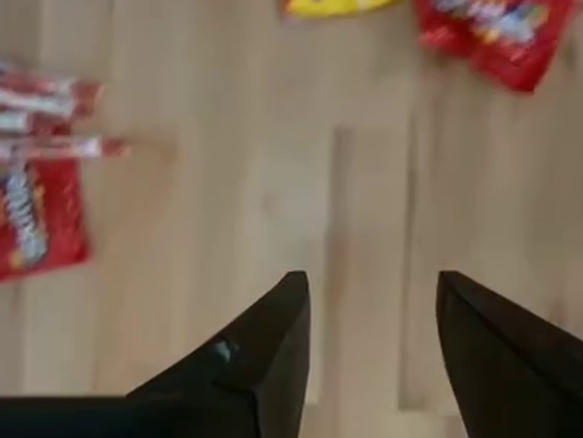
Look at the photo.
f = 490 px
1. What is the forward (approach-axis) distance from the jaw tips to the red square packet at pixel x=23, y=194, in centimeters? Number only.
17.0
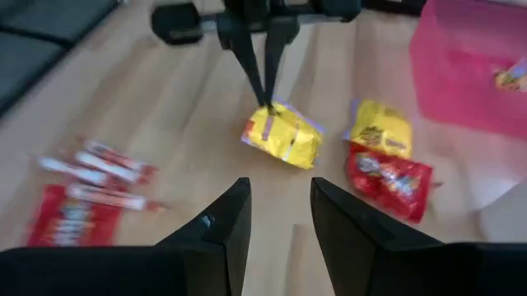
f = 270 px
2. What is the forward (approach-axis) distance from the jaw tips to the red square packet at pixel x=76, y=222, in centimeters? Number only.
8.7
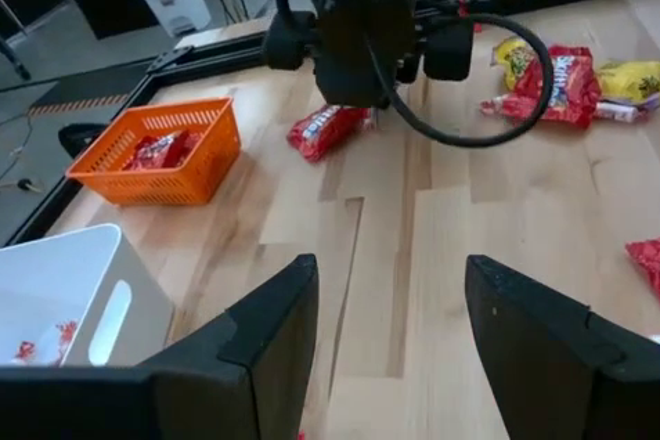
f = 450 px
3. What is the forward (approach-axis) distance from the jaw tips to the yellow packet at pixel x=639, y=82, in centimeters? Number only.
27.1
